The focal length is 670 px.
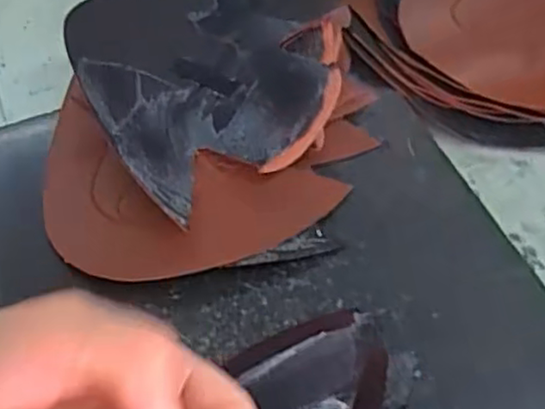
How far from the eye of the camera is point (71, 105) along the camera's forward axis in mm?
438

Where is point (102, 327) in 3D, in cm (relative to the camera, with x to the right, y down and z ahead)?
(-5.0, 3.6, 19.2)

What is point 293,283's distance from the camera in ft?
1.31

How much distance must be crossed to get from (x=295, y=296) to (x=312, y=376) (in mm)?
64

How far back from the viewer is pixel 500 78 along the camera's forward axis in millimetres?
524

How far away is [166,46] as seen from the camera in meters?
0.44

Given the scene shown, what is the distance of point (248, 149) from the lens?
0.41 metres

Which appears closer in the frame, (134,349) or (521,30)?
(134,349)

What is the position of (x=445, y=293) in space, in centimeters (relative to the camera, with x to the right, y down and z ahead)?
(9.6, 5.1, 40.9)

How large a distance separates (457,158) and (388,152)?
0.187 ft

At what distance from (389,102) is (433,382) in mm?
191

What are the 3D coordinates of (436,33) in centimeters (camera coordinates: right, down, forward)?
(11.4, -12.4, 51.0)

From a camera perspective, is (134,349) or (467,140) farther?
(467,140)

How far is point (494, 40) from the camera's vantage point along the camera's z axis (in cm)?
51.3

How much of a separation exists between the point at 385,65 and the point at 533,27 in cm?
10.9

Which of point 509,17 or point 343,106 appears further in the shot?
point 509,17

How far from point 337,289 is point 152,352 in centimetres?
22.2

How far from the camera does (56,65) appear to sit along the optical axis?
1.663 feet

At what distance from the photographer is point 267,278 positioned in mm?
398

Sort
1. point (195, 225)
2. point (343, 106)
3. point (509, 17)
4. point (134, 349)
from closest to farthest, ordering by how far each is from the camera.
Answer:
point (134, 349) → point (195, 225) → point (343, 106) → point (509, 17)

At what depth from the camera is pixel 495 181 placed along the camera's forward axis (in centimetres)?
48.8

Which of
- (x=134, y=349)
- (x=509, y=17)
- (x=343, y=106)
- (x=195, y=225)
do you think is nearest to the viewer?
(x=134, y=349)

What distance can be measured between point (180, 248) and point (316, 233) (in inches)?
3.31
